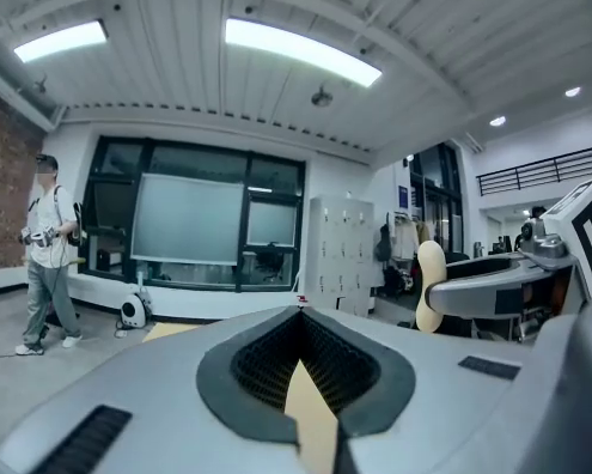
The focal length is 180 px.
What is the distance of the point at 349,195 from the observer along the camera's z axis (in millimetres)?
2380

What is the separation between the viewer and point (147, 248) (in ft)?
7.043

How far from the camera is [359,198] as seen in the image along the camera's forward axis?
2909 mm

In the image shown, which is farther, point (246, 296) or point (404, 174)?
point (404, 174)

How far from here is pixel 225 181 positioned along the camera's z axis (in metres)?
2.535

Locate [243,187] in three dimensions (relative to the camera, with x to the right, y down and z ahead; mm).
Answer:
(-801, -745, 2605)

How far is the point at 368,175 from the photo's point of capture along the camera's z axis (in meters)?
2.995

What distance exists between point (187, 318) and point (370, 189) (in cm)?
351.3

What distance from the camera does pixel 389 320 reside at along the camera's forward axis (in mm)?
2510

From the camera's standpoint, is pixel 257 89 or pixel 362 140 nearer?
pixel 257 89

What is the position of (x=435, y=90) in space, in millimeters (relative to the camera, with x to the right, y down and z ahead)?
(1483, -1510, 1241)

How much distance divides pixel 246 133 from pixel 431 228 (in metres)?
4.798

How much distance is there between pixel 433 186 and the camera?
402.0 centimetres

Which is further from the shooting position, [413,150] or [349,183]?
[349,183]

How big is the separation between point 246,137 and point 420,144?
2447mm

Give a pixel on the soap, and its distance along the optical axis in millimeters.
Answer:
(432, 259), 139 millimeters

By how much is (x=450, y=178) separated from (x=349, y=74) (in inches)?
231.82

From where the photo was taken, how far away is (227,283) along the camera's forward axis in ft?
8.503
